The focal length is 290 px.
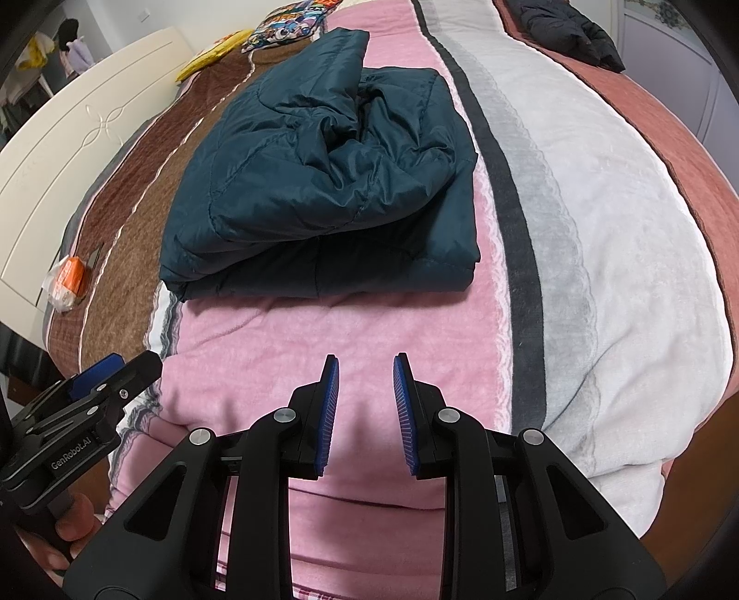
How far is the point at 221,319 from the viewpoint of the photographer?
254 millimetres

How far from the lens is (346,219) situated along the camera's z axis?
146 millimetres

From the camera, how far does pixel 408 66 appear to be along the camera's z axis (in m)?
0.491

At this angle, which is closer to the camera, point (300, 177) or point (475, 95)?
point (300, 177)

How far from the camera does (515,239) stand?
0.230m

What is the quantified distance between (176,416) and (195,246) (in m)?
0.176

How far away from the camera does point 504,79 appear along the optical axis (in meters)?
0.371

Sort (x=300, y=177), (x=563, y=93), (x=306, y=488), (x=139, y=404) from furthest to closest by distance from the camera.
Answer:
(x=563, y=93)
(x=139, y=404)
(x=306, y=488)
(x=300, y=177)

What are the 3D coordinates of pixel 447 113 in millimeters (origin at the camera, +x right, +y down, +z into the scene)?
(72, -164, 211)

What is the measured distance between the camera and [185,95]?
777 mm

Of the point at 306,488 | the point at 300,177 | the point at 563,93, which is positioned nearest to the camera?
the point at 300,177

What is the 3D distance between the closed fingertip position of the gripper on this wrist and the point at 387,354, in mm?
87

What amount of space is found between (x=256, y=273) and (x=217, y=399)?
122mm

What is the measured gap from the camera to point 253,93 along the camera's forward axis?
19.9 centimetres

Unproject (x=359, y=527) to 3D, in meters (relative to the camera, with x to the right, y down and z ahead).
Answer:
(-0.007, 0.177, 0.161)

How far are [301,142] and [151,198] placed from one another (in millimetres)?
611

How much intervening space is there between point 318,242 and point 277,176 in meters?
0.067

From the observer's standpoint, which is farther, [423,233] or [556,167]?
[556,167]

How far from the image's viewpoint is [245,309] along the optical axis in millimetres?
253

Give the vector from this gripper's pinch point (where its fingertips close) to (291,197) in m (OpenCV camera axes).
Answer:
(-0.043, -0.090, 0.014)

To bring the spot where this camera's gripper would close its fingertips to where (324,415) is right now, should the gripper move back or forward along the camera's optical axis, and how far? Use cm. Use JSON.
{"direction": "back", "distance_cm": 4.5}

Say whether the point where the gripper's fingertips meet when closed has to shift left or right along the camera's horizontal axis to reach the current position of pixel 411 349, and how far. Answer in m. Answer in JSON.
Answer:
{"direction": "right", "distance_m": 0.032}

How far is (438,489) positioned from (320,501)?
3.59 inches

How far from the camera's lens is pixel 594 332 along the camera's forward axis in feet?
0.586

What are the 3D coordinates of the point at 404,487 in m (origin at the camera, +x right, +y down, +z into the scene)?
(0.026, 0.139, 0.170)

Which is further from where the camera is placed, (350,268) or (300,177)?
(350,268)

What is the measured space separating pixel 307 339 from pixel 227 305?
99mm
